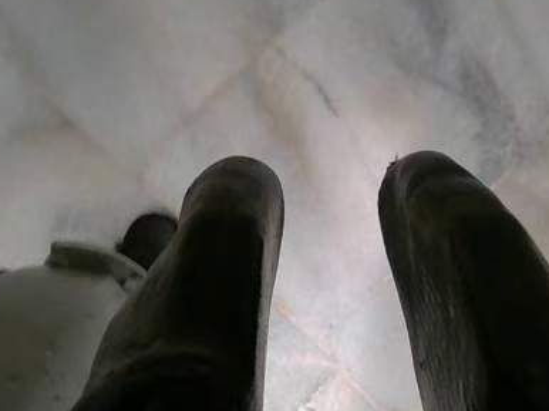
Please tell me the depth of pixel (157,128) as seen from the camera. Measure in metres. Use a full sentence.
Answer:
The depth of pixel (157,128) is 0.61 metres.
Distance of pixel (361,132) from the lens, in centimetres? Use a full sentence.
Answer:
The distance from the camera to pixel (361,132) is 63 centimetres.
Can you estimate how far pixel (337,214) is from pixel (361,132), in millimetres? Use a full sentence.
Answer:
The vector from pixel (361,132) to pixel (337,214) has a length of 91 millimetres.
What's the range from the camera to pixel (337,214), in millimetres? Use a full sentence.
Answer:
The distance from the camera to pixel (337,214) is 630 millimetres.
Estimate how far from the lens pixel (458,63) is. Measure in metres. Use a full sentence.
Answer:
Pixel (458,63) sits 0.62 metres from the camera.
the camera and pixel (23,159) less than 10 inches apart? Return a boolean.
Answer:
false
